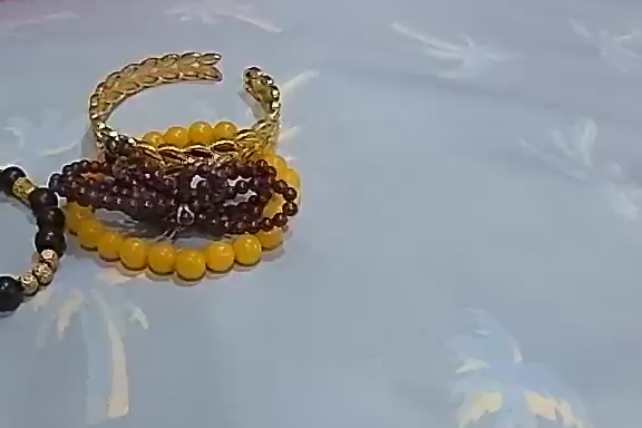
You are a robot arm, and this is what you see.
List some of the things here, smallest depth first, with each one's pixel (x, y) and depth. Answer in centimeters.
- yellow bead bracelet: [161, 256], 17.0 cm
- gold ring: [129, 80], 22.3 cm

